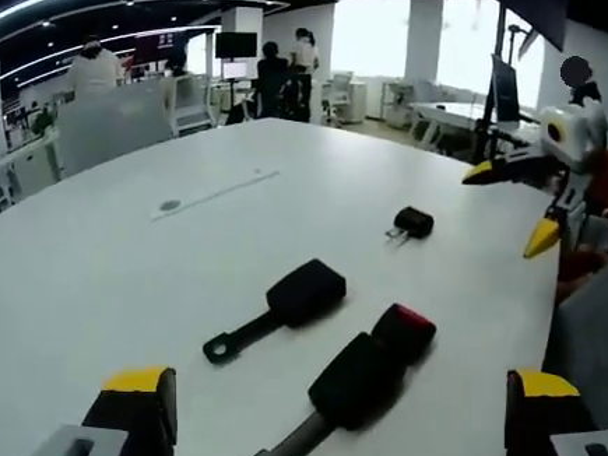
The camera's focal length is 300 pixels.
Of point (x=213, y=360) and point (x=315, y=283), the one nearer the lens is point (x=213, y=360).
In this image, the depth of point (x=84, y=220) is roughly 45 centimeters.
Relative to the camera, point (x=357, y=21) sits at a depth of 458 centimeters.
In this photo, of point (x=88, y=262) and point (x=292, y=337), the one closer to the camera is point (x=292, y=337).
Along the camera's viewing axis, point (x=263, y=379) is 23 centimeters out.
